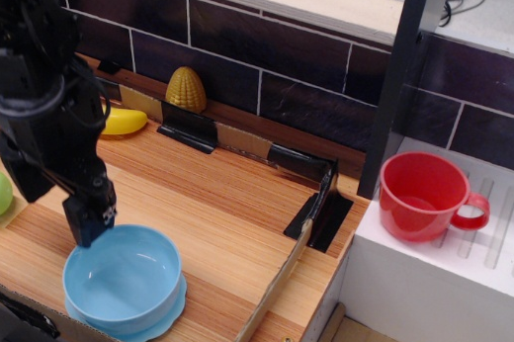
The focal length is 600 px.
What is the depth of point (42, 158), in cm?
33.2
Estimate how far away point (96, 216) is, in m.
0.352
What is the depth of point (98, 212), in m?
0.341
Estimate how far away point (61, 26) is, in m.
0.295
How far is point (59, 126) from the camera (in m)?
0.327
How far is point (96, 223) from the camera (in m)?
0.373
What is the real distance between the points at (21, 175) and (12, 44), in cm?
12.2
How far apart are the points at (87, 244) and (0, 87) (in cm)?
11.5
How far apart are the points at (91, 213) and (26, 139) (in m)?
0.055
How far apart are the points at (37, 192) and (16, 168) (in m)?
0.032
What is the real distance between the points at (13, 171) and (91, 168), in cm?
7.2
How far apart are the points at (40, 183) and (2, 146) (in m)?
0.043
